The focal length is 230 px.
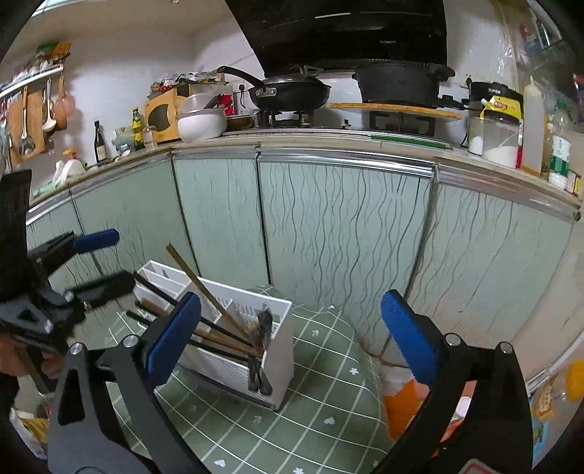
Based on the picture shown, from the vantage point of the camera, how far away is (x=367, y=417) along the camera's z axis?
239 mm

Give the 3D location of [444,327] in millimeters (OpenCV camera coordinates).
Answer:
(435, 266, 479)

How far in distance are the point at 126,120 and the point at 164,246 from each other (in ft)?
2.749

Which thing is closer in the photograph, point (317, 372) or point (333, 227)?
point (317, 372)

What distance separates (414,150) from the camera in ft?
1.249

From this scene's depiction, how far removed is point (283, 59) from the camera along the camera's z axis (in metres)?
0.855

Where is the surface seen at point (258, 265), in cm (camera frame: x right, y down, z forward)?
(-10.9, 11.2, 78.0)

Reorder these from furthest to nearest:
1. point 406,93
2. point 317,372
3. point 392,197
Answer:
point 406,93 > point 392,197 > point 317,372

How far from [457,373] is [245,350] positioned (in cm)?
23.3

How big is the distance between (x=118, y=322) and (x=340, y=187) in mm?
630

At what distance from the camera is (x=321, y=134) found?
0.501m

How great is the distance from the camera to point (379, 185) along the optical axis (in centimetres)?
45.4

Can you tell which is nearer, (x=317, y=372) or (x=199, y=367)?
(x=199, y=367)

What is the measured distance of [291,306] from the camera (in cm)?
23.4

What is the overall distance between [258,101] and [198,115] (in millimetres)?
231

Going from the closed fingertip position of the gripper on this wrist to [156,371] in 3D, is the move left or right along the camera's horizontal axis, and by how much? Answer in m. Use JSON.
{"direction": "left", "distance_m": 0.050}

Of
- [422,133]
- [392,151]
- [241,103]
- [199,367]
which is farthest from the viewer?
[241,103]

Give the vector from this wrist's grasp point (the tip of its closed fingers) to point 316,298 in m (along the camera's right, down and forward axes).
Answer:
(0.085, 0.175, 0.578)

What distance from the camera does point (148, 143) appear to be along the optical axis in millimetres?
983

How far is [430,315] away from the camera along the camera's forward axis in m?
0.491

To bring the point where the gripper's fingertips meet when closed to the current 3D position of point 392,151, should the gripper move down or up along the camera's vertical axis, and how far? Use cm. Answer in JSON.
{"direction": "up", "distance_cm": 20.6}

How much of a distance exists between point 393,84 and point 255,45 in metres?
0.740

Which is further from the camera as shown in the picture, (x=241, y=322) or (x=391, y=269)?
(x=391, y=269)

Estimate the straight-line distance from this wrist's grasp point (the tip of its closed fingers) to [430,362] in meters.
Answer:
0.087

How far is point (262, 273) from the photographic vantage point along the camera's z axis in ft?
2.602

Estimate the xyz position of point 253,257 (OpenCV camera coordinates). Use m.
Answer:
(-0.127, 0.086, 0.780)

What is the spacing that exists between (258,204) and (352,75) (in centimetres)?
63.3
